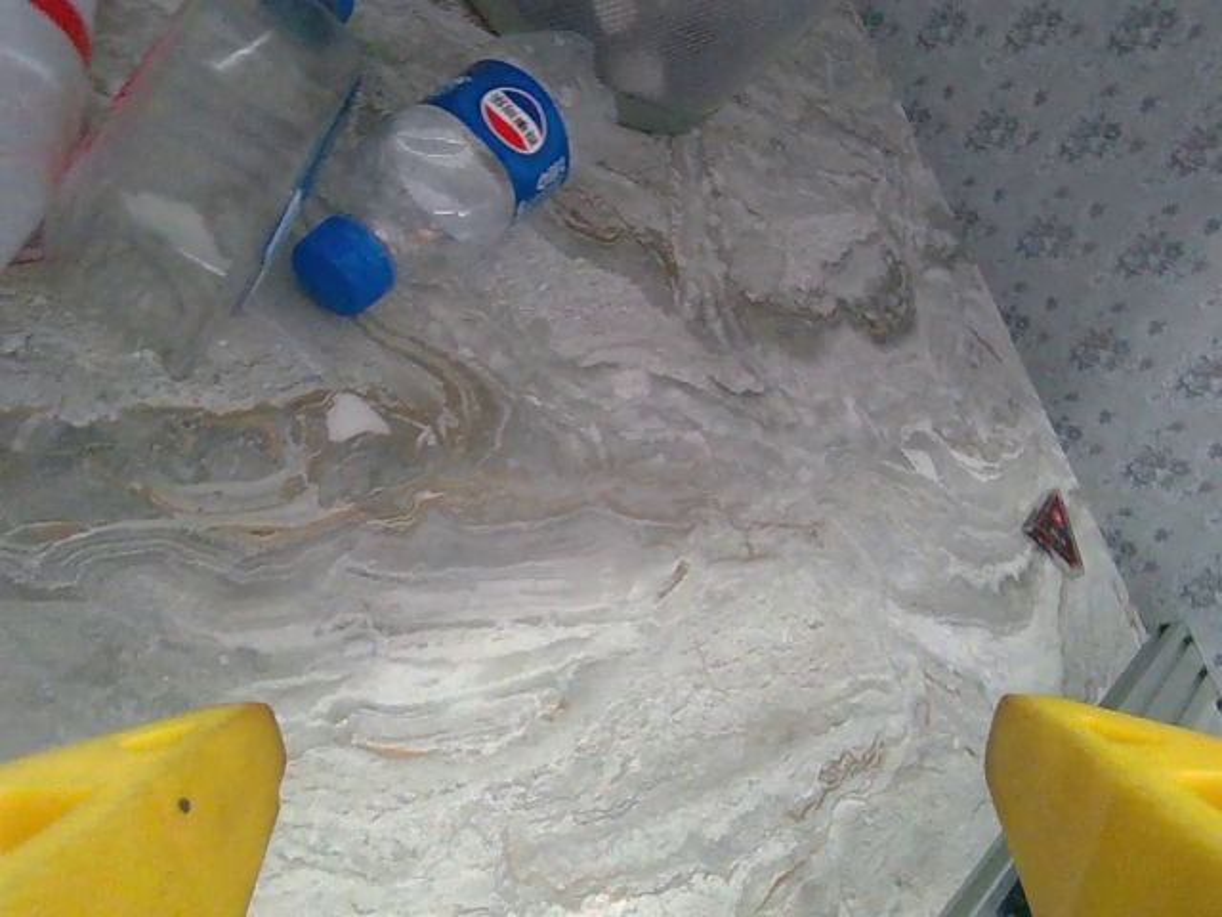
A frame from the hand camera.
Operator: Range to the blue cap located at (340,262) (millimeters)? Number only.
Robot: 244
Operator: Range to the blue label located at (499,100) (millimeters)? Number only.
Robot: 277
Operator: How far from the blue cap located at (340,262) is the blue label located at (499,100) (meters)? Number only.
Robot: 0.089
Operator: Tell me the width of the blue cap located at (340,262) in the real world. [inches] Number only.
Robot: 1.2
